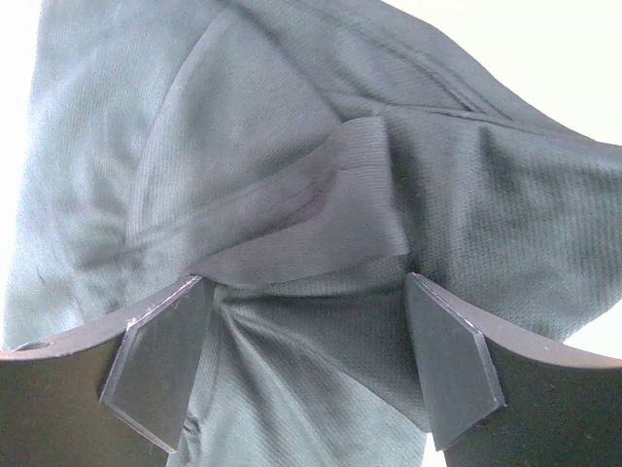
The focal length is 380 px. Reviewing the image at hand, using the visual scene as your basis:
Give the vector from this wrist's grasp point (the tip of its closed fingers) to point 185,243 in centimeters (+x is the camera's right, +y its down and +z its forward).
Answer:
(-4.7, -1.4, 0.0)

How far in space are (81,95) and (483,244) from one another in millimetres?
166

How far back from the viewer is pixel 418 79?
0.426ft

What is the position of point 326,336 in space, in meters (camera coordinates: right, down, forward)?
(0.005, 0.037, 0.136)

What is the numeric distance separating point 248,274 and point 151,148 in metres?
0.064

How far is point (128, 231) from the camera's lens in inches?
6.20

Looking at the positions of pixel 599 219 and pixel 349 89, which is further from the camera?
pixel 349 89

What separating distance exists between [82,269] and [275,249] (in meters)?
0.091

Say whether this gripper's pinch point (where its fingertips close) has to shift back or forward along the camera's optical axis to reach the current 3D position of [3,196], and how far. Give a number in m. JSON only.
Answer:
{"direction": "forward", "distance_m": 0.026}

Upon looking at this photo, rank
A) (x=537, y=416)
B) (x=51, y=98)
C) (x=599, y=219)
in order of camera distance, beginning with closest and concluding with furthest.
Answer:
(x=537, y=416) < (x=599, y=219) < (x=51, y=98)

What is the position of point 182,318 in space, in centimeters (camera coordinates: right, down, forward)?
(-4.0, 2.6, 11.8)

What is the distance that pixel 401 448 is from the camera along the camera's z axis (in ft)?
0.456

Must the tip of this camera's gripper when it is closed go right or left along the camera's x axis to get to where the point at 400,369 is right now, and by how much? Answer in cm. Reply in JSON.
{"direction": "right", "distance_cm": 3.3}

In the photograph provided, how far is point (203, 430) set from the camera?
6.09 inches

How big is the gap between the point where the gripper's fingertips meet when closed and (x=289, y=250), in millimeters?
18

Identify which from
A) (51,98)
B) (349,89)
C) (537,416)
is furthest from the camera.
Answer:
(51,98)

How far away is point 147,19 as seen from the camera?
0.477ft

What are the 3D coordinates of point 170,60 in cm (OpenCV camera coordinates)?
(-5.5, -6.6, 14.6)

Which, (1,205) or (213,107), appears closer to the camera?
(213,107)

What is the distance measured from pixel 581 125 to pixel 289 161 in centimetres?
10.2

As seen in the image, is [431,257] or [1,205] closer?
[431,257]

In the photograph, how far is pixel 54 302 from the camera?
17.1 centimetres

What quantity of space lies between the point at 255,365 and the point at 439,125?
0.109 m

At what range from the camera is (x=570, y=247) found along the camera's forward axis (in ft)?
0.386

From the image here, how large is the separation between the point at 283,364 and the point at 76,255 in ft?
0.336

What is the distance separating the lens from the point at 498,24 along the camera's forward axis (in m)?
0.127

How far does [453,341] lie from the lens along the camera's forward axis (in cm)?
9.9
